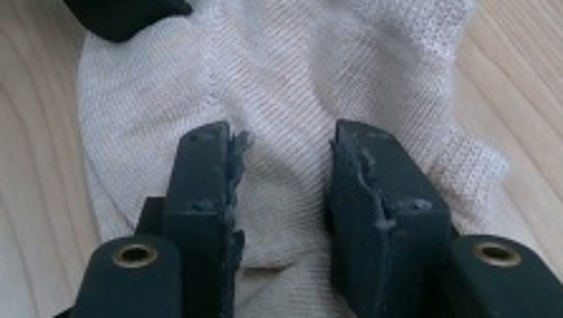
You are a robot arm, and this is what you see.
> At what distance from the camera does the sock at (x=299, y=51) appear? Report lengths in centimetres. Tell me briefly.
Roughly 9.5 centimeters from the viewpoint.
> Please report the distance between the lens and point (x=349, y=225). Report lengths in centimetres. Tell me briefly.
8.2 centimeters.
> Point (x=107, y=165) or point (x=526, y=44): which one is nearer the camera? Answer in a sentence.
That's point (x=107, y=165).
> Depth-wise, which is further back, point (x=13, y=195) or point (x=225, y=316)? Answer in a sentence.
Point (x=13, y=195) sits farther back.
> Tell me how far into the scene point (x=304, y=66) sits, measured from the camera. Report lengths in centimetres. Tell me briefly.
Roughly 9.5 centimeters from the viewpoint.
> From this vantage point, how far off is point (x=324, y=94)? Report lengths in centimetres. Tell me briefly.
Looks like 9.4 centimeters.
